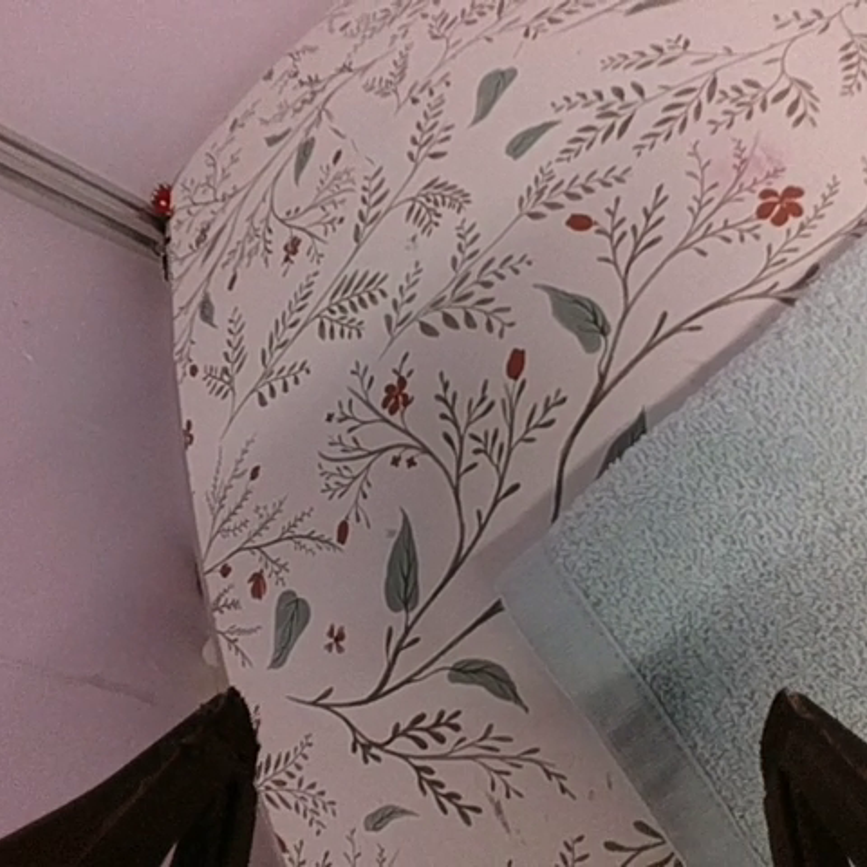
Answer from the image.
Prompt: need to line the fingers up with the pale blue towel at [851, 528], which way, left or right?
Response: Right

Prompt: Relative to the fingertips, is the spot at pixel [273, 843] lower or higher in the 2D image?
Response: Lower

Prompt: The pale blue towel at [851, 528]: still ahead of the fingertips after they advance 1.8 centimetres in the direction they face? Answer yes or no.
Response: Yes

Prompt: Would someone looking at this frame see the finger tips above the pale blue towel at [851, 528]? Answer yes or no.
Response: No

